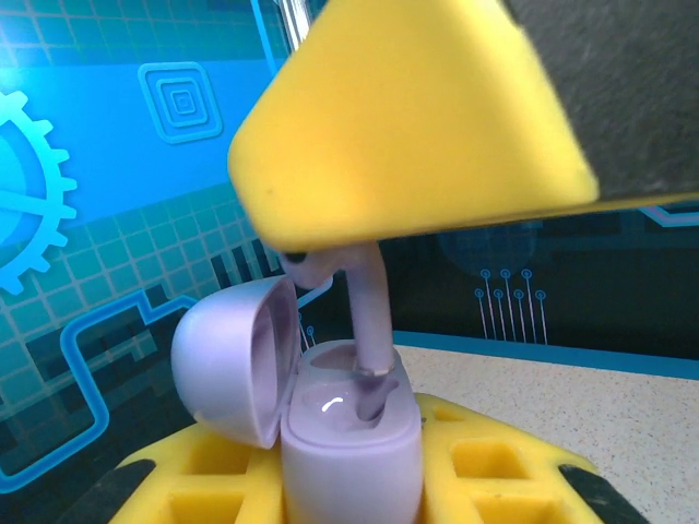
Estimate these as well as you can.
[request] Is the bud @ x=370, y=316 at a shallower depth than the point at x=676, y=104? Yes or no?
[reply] no
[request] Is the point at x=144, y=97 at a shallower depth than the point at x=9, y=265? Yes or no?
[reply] no
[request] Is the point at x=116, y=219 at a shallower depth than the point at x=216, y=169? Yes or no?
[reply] yes
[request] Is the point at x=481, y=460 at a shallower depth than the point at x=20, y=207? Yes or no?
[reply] yes
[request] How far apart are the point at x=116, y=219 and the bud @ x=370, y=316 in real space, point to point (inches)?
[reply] about 23 inches
